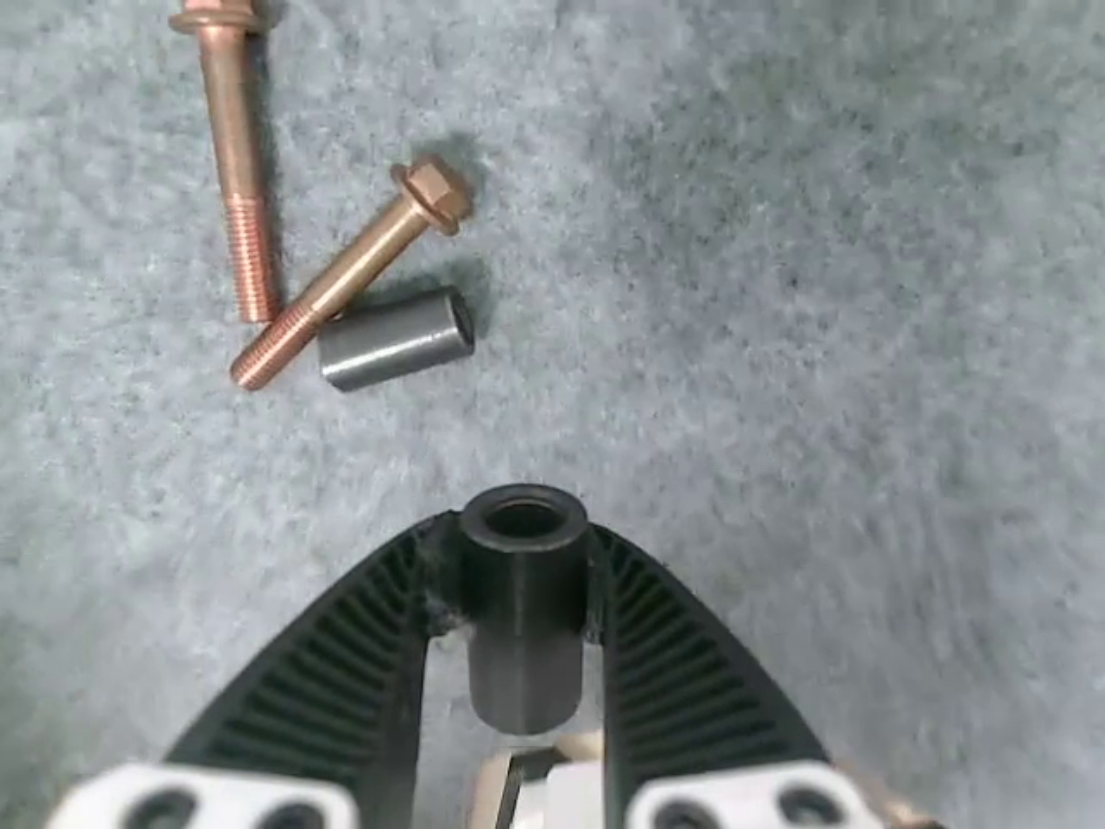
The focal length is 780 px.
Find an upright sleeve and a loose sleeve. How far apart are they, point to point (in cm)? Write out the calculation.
Upright sleeve: at (522, 612), depth ≈ 11.5 cm
Loose sleeve: at (399, 339), depth ≈ 18.0 cm
Difference in the image plane ≈ 5.4 cm
Depth difference = 18.0 - 11.5 = 6.5 cm
Total distance = sqrt(difference in the image plane^2 + depth difference^2) = sqrt(5.4^2 + 6.5^2) = 8.5 cm
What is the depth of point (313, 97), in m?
0.18
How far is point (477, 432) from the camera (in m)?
0.20
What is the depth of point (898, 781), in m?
0.21
